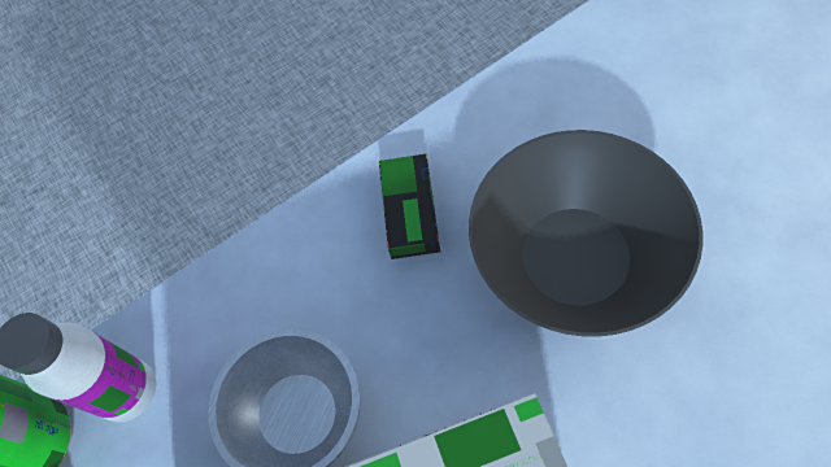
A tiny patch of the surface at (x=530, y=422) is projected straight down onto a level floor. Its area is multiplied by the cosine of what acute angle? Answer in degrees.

About 0 deg

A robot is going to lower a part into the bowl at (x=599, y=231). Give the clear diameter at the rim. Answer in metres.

About 0.134 meters

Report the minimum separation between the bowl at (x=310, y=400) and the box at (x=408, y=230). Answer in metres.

About 0.075 meters

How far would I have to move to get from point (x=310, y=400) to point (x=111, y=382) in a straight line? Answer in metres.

About 0.119 meters

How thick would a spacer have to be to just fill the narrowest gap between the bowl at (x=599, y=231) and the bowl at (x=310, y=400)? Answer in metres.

About 0.095 meters

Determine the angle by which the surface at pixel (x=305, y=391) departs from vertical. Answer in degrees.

About 90 deg

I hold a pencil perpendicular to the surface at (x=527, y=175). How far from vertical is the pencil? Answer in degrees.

About 54 deg

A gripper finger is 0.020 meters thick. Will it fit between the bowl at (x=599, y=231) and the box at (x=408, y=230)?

Yes

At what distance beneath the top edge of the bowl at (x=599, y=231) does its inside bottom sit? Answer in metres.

About 0.045 meters

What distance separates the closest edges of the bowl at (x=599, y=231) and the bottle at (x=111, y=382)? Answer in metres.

About 0.222 meters

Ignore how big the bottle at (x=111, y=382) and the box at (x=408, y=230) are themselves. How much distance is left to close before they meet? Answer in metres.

About 0.176 meters

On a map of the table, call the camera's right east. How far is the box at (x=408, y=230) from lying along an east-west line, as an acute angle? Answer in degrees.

About 84 deg

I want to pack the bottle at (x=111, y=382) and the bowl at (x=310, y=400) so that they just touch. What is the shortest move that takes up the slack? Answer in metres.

About 0.053 meters

